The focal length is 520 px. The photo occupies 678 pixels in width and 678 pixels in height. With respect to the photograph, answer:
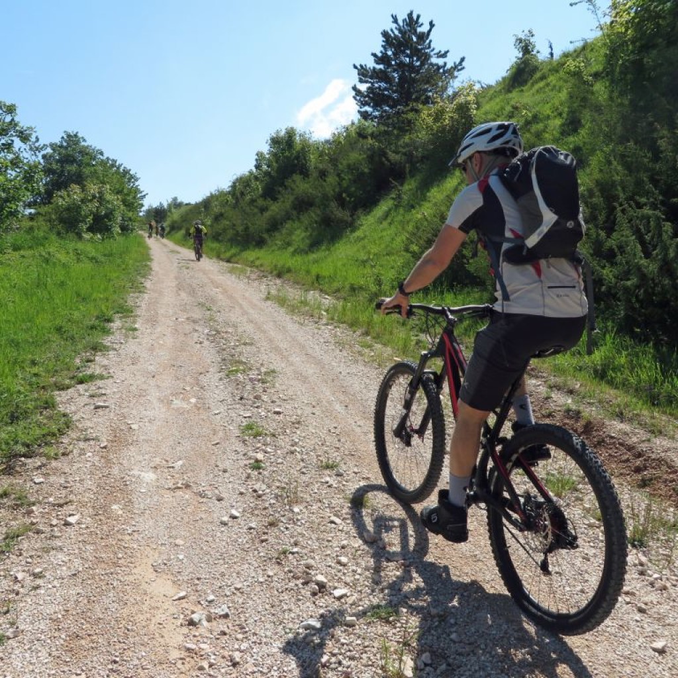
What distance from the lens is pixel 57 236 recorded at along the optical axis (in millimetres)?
25641

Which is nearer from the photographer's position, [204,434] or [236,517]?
[236,517]

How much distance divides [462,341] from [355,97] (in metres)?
23.9

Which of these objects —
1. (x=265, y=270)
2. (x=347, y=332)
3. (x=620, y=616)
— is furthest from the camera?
(x=265, y=270)

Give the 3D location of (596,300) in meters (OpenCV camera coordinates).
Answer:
(3.74, -0.56, 7.58)

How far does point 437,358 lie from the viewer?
359 centimetres

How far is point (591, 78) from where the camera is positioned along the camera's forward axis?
13.2 m

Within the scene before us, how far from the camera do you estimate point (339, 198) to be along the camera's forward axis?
24156 mm

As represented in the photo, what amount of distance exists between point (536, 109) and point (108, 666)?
18.0 meters

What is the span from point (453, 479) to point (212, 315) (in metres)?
8.76

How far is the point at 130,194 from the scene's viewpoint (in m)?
57.0

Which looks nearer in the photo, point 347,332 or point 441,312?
point 441,312

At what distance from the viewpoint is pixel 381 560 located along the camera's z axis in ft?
10.8

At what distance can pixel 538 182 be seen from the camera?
237 centimetres

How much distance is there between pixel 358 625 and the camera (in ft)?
8.95

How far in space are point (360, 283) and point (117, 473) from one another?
9.65m

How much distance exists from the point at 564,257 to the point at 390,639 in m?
2.07

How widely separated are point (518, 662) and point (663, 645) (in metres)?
0.74

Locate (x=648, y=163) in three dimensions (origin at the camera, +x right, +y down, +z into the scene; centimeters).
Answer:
(429, -244, 723)

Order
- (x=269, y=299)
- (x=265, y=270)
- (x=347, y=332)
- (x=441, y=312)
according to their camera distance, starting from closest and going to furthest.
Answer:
(x=441, y=312)
(x=347, y=332)
(x=269, y=299)
(x=265, y=270)

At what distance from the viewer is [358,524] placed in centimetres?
369

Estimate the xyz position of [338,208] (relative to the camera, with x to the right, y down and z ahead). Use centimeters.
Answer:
(-1, -573, 2281)

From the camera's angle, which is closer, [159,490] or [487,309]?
[487,309]
